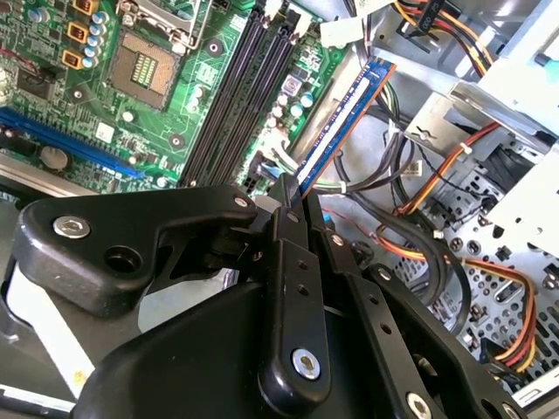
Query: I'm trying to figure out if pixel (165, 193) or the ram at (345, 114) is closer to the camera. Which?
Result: pixel (165, 193)
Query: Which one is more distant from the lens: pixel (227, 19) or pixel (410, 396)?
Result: pixel (227, 19)
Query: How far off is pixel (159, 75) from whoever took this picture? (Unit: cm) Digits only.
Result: 24.4
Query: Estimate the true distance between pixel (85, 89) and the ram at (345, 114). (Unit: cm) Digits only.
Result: 20.8
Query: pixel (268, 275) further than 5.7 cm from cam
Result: Yes.
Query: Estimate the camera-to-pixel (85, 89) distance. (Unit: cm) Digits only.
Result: 25.0
